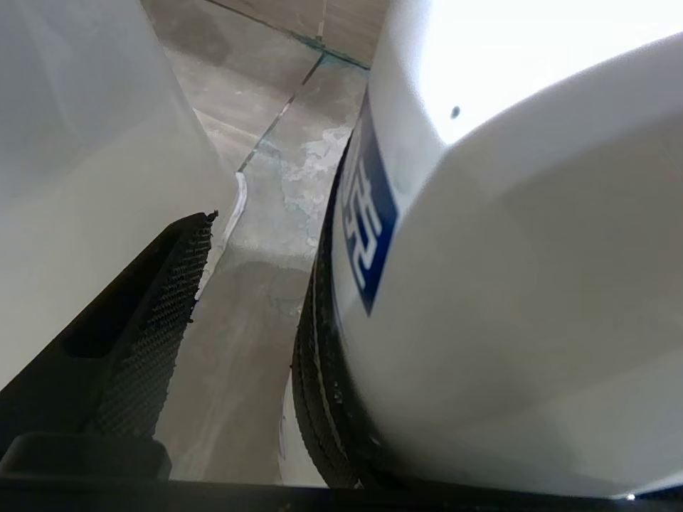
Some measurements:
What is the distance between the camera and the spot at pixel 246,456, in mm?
That's 241 millimetres.

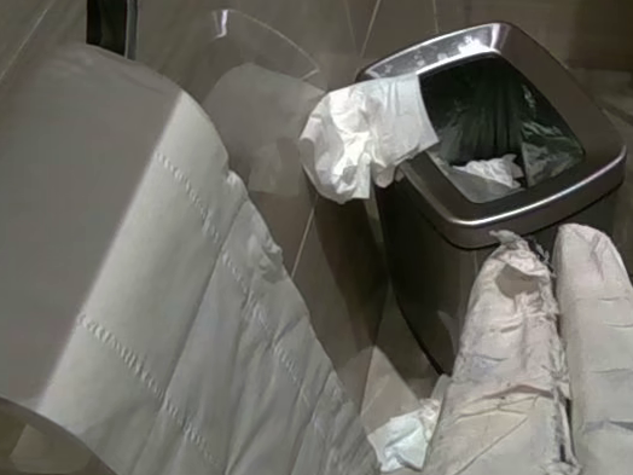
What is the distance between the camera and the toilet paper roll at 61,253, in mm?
That's 202 millimetres.

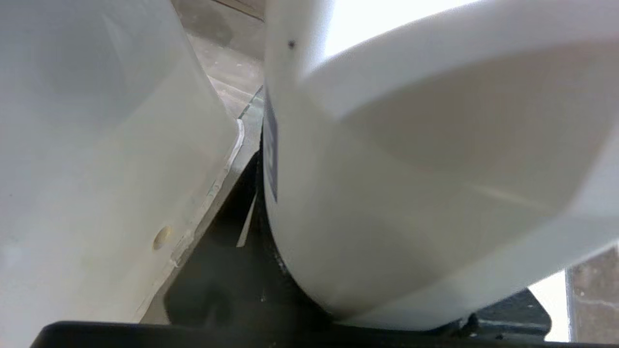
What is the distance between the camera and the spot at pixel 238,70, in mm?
That's 383 millimetres.

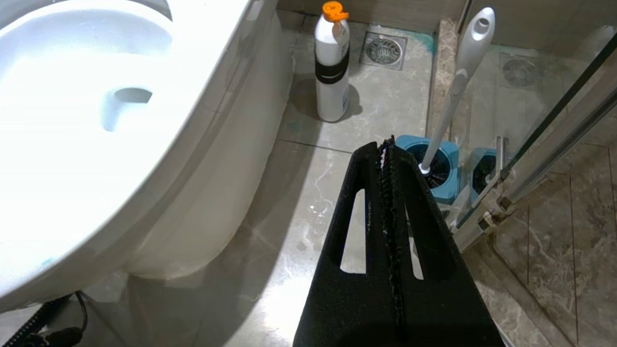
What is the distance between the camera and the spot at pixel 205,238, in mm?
That's 700 millimetres.

